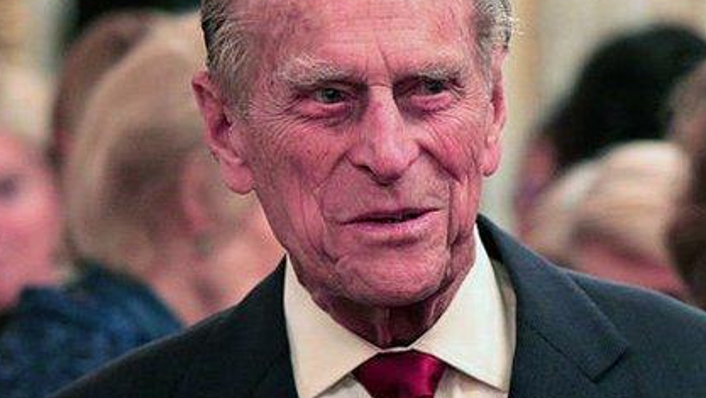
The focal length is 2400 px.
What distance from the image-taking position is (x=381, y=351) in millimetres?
2381

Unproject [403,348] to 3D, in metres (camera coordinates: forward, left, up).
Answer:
(2.38, -0.05, -0.15)

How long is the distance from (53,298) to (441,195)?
63.6 inches

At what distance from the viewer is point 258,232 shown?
13.7 ft

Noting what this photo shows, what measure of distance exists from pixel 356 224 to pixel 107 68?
8.38 feet

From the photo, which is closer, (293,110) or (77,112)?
(293,110)

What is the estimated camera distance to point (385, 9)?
234 cm

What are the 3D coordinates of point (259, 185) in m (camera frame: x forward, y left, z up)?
(2.44, 0.09, 0.01)

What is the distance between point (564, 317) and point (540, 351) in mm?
60

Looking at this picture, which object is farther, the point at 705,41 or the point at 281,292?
the point at 705,41

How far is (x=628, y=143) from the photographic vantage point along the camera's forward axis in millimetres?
5670

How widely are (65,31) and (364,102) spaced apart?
556 cm

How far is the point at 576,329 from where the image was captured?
7.97 ft

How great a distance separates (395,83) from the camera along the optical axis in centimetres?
235

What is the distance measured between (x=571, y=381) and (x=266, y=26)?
1.53ft

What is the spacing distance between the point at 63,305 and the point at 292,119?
1529 mm

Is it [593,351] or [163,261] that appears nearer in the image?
[593,351]

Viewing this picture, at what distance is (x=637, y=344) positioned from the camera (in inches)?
97.0

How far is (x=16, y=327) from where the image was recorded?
12.5 ft

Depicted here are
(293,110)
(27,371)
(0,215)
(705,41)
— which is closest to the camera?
(293,110)

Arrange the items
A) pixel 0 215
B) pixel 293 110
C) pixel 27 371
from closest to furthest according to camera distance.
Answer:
pixel 293 110 → pixel 27 371 → pixel 0 215

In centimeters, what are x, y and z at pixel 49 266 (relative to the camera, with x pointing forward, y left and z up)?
(496, 62, -14)

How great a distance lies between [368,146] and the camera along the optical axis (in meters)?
2.34
